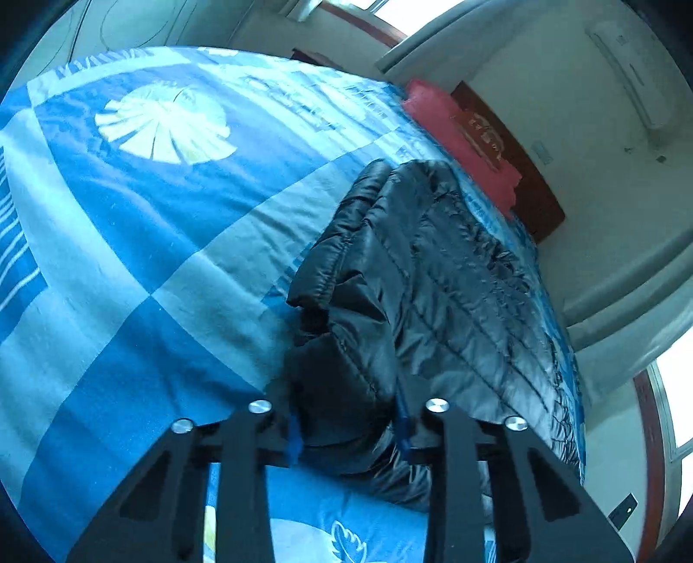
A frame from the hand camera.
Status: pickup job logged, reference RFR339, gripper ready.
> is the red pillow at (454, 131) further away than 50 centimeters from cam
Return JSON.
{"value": true}
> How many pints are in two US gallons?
There are 16 US pints in two US gallons.
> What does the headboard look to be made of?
Dark reddish-brown wood
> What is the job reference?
RFR339
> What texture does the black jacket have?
Quilted, with stitched lines
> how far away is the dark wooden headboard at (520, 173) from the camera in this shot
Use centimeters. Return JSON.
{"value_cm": 127.5}
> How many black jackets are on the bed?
There is one black jacket on the bed.
